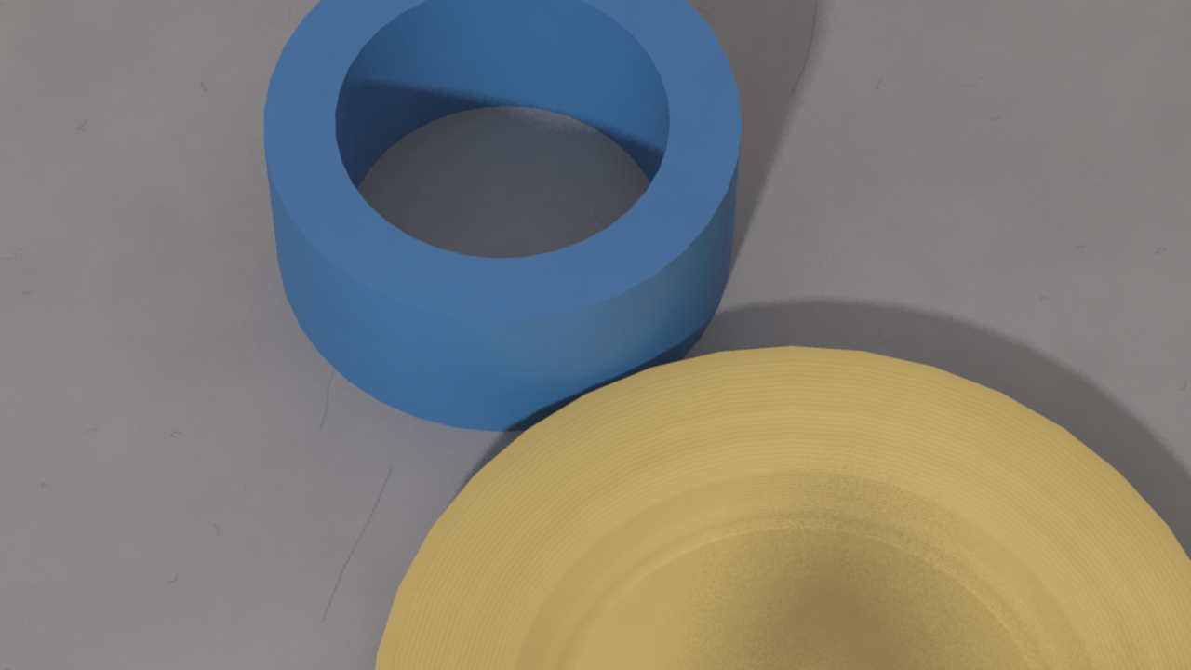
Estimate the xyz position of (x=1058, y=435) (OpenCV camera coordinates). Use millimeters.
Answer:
(104, 23, 795)

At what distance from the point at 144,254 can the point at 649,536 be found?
0.14 metres

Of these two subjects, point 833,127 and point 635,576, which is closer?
point 635,576

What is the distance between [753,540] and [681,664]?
0.04 m

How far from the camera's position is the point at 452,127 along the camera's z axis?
85.9cm

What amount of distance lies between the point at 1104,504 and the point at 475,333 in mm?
145

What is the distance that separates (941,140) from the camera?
33.78 inches

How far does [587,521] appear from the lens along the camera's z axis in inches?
31.05

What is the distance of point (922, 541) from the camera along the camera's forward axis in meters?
0.79

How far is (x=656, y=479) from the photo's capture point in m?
0.79

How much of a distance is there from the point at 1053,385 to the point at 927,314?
3.4 centimetres

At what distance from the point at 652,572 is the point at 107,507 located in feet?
0.41

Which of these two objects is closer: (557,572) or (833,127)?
(557,572)

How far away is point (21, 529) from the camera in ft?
2.62

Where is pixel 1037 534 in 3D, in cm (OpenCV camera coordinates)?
(9.9, 4.4, 78.7)

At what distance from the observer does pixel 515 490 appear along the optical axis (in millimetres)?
788

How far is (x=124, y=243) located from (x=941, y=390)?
0.647ft

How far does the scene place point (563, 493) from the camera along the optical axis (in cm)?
79.0

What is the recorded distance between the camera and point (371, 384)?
813 mm

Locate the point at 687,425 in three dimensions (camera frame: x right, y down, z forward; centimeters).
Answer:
(2.1, 2.1, 79.9)
